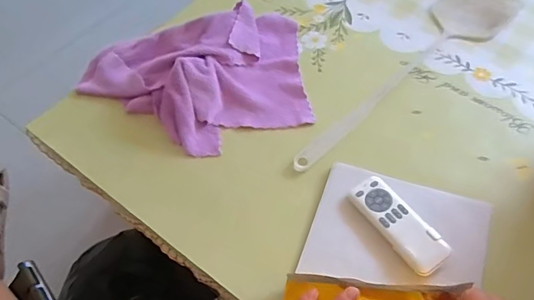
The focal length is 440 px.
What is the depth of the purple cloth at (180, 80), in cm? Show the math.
Opposite edges: (80, 93), (293, 20)
Real span across the view ≈ 30.1 cm
Span in pixels = sqrt((293 - 80)^2 + (93 - 20)^2) = 225 px
Depth = focal length * real span / span in pixels = 440 * 30.1 / 225 = 58.9 cm
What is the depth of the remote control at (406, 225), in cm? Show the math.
Opposite edges: (359, 183), (439, 267)
Real span across the view ≈ 12.9 cm
Span in pixels = sqrt((439 - 359)^2 + (267 - 183)^2) = 116 px
Depth = focal length * real span / span in pixels = 440 * 12.9 / 116 = 48.9 cm
